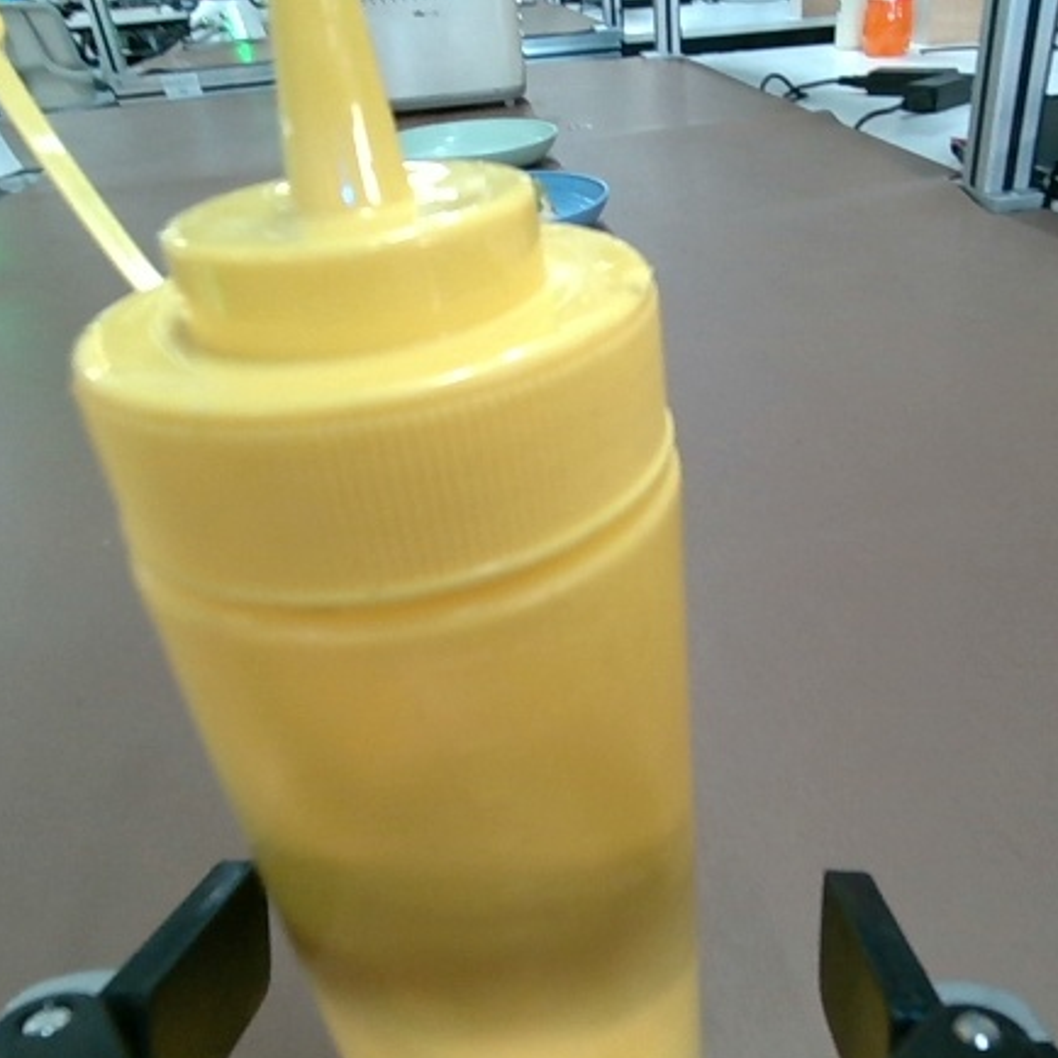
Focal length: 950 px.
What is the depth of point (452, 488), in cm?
8.4
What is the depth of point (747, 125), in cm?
105.5
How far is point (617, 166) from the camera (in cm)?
91.4
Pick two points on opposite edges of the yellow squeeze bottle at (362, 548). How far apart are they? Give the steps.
Actual size ≈ 5.6 cm
Opposite edges: (132, 557), (677, 536)
Size in the image = √((677 − 132)² + (557 − 536)²) = 545 px
